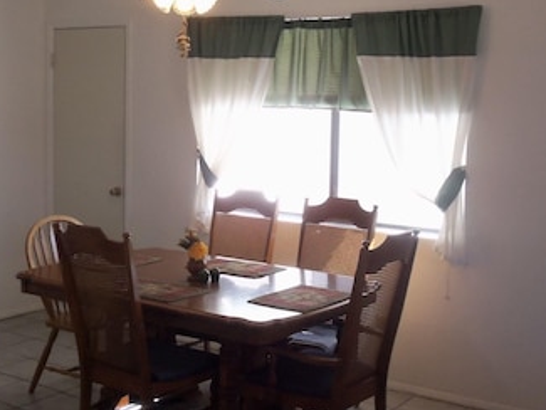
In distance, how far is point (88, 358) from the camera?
3648mm

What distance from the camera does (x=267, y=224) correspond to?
471 cm

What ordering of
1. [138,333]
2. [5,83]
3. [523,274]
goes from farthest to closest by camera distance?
[5,83]
[523,274]
[138,333]

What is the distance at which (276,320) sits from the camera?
127 inches

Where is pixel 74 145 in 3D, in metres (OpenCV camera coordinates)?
(-1.38, -0.42, 5.96)

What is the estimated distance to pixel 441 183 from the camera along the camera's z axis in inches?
175

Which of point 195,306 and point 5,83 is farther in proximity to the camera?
point 5,83

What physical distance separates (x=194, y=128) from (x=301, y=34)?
96 cm

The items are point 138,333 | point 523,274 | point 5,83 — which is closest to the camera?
point 138,333

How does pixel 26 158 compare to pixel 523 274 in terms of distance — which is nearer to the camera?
pixel 523 274

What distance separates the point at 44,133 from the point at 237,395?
3143mm

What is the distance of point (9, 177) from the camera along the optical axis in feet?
19.2

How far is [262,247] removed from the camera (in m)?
4.71

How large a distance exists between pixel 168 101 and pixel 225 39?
0.63 meters

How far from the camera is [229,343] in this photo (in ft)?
11.6

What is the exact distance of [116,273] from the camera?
3.38 m

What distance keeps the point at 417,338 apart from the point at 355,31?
1.68m

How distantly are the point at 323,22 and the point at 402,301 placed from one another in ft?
6.23

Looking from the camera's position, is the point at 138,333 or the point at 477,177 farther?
the point at 477,177

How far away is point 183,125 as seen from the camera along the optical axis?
5443 mm

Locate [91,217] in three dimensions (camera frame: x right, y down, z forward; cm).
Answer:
(-126, 9, 594)

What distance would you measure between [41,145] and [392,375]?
299 centimetres

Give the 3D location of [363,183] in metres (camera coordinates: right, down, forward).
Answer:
(0.51, -0.12, 4.85)
